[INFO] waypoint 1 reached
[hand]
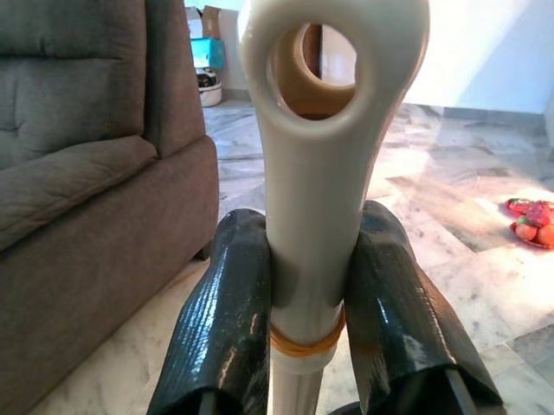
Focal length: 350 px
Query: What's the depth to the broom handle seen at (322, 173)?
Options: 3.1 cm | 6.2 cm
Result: 6.2 cm
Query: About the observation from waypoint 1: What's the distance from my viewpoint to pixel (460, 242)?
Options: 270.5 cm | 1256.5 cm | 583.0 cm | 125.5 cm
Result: 125.5 cm
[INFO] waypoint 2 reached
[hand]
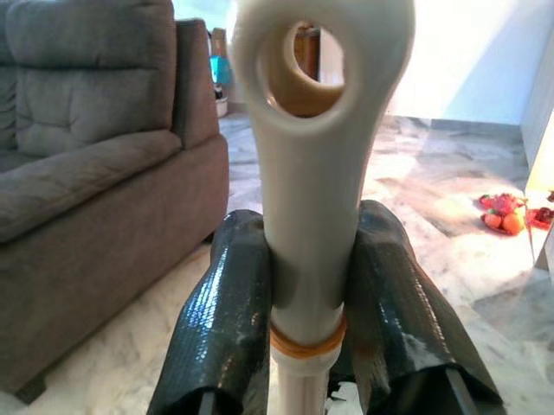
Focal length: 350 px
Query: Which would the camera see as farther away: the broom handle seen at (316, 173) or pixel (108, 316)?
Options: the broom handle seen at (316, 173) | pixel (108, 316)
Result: pixel (108, 316)
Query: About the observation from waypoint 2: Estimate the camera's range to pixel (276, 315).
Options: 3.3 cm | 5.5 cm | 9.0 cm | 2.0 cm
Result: 9.0 cm
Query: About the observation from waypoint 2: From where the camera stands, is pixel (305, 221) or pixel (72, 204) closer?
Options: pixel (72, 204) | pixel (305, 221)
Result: pixel (305, 221)
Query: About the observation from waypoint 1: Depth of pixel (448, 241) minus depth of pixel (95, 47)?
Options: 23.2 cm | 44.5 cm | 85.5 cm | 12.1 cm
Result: 44.5 cm
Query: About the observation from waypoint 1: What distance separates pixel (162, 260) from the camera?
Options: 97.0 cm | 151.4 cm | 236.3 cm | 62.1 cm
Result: 97.0 cm
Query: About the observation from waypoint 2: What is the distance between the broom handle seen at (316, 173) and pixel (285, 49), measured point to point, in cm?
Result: 2.3 cm
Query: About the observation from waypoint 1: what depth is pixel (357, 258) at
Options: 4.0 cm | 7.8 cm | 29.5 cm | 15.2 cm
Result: 7.8 cm
